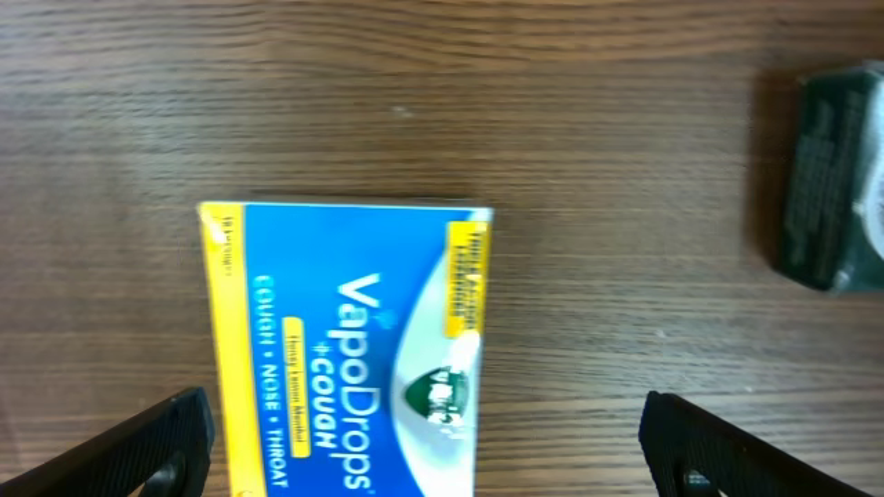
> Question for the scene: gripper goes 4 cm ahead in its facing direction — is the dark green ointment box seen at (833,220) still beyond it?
yes
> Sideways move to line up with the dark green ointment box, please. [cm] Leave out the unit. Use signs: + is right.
11.8
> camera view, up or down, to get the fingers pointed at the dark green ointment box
up
